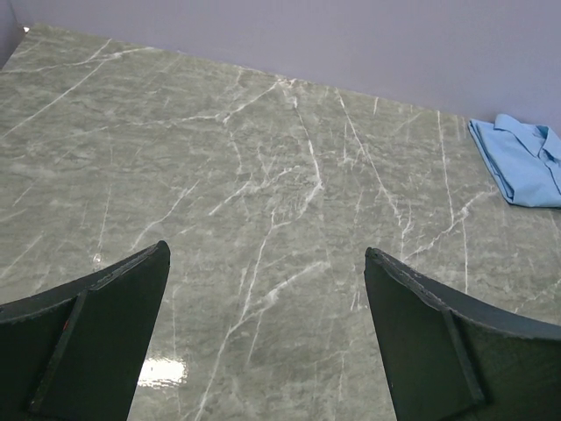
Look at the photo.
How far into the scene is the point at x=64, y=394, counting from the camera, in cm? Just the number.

7.9

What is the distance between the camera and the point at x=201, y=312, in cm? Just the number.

37.1

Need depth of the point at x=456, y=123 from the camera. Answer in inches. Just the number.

28.8

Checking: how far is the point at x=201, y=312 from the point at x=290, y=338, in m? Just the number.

0.103

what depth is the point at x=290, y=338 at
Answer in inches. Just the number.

15.0

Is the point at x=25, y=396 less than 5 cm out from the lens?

No.

